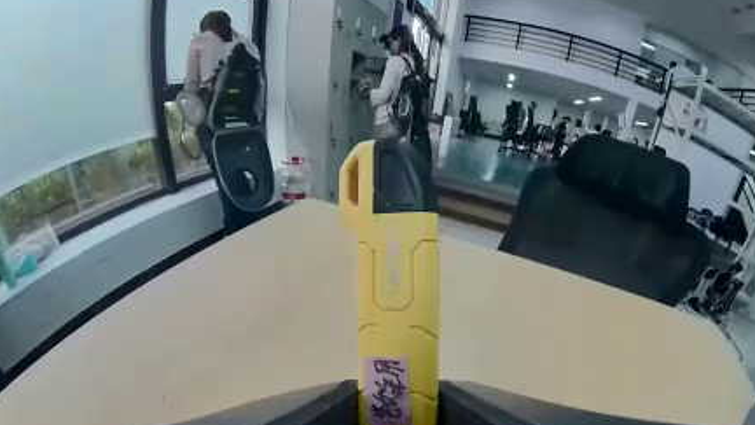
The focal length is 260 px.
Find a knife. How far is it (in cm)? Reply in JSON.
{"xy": [395, 334], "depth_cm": 8.7}
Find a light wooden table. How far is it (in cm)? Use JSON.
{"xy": [179, 334], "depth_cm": 27.3}
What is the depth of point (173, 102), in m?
1.35
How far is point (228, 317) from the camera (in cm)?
31.1
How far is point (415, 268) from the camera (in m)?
0.09
